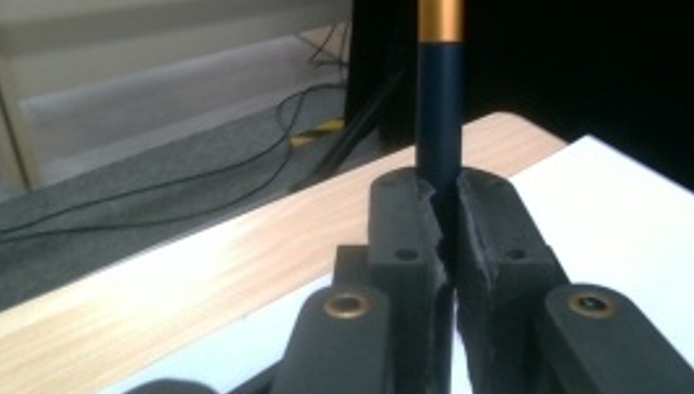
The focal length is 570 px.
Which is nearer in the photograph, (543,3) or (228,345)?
(228,345)

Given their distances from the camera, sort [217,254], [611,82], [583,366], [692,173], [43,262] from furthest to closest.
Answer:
[43,262] > [611,82] > [692,173] > [217,254] > [583,366]

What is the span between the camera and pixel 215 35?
1.501m

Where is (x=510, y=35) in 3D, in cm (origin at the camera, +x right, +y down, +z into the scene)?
(35.3, -35.0, 119.2)

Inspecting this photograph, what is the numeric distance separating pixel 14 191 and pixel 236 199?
1.675 ft

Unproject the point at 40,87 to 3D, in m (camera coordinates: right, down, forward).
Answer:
(-0.669, -0.241, 1.274)

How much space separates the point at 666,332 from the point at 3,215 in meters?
1.385

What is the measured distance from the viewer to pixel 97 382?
12.99 inches

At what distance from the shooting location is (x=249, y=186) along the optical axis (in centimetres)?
151.0

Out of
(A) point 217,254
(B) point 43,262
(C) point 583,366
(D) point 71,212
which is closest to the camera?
(C) point 583,366

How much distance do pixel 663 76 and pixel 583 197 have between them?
22.78 inches

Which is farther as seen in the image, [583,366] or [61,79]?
[61,79]

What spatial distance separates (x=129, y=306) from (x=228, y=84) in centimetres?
154.1

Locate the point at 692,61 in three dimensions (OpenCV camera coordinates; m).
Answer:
(0.551, -0.216, 0.856)

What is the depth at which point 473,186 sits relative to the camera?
100 mm

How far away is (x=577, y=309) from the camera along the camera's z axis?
0.070 m

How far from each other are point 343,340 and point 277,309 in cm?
29.6

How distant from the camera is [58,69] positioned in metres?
1.277

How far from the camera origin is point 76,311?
0.365 meters

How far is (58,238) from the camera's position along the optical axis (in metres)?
1.298

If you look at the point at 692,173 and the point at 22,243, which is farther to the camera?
the point at 22,243

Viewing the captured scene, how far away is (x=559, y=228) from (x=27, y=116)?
56.47 inches

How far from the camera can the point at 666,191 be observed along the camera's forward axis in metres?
0.495
